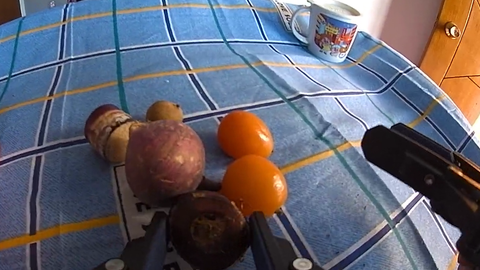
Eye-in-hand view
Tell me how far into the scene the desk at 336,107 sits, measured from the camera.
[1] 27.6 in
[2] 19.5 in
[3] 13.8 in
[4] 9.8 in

[4]

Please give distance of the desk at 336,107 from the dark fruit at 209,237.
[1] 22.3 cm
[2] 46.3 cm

[1]

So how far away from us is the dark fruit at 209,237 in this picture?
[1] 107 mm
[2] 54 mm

[1]

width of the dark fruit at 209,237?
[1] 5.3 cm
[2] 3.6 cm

[2]

